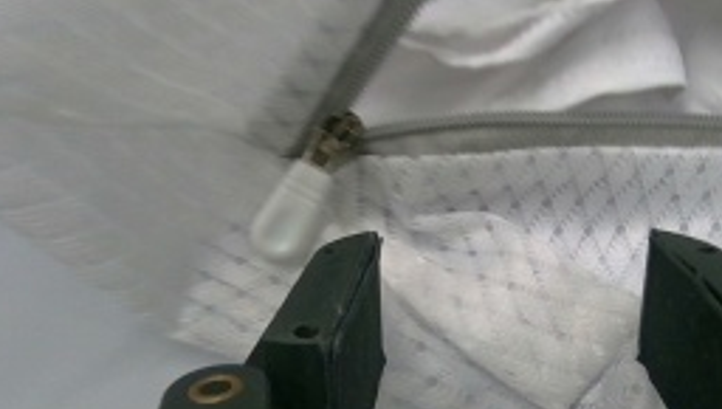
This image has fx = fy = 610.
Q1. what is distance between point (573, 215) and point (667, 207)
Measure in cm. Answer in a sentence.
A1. The straight-line distance between point (573, 215) and point (667, 207) is 1.7 cm.

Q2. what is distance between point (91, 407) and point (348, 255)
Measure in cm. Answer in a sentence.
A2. The straight-line distance between point (91, 407) and point (348, 255) is 6.8 cm.

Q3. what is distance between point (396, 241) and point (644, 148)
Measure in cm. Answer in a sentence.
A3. The straight-line distance between point (396, 241) and point (644, 148) is 4.5 cm.

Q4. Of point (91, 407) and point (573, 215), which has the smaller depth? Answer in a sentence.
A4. From the camera's viewpoint, the closer of point (91, 407) and point (573, 215) is point (573, 215).

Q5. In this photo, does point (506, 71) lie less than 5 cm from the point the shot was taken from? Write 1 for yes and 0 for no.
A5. 0

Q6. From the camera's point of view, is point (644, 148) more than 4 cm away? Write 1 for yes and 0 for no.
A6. 1

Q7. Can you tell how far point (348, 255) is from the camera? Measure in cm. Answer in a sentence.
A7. Seen from the camera, point (348, 255) lies at a depth of 8.7 cm.

